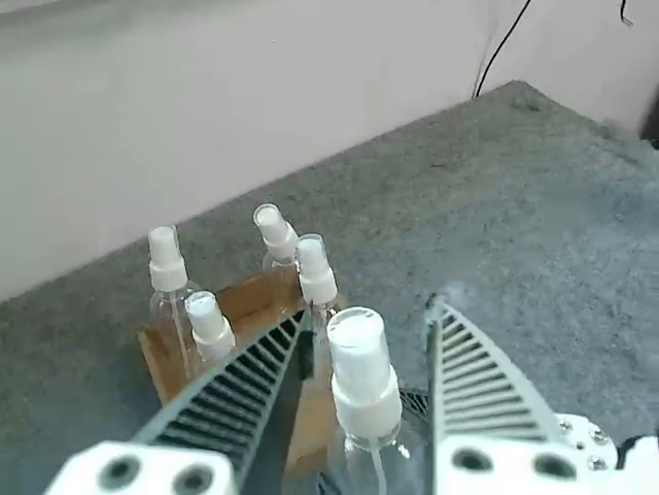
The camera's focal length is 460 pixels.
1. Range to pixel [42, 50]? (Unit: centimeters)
35.6
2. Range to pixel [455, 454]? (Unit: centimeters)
7.5
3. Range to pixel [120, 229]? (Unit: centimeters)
48.3
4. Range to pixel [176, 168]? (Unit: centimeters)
48.0
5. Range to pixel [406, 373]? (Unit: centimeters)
38.2
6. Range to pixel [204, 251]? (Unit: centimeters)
48.3
